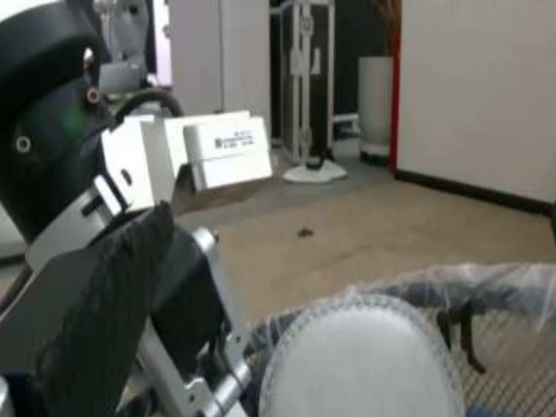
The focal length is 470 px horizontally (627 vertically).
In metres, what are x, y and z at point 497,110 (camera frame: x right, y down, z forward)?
(0.884, -0.297, 1.815)

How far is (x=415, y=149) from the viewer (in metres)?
2.141

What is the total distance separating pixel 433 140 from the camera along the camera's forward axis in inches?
81.09

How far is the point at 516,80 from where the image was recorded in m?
1.744

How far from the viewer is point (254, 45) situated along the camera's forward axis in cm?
221.7

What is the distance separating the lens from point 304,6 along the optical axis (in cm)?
242.2

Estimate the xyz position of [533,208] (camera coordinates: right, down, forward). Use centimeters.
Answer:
(98.9, -0.2, 172.6)

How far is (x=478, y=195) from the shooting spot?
1915mm

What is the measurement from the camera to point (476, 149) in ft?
6.233

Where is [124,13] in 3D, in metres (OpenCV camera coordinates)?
(-0.892, -0.859, 2.874)

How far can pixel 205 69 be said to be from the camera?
223.4cm

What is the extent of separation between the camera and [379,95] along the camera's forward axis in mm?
2501

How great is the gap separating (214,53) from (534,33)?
4.371 feet
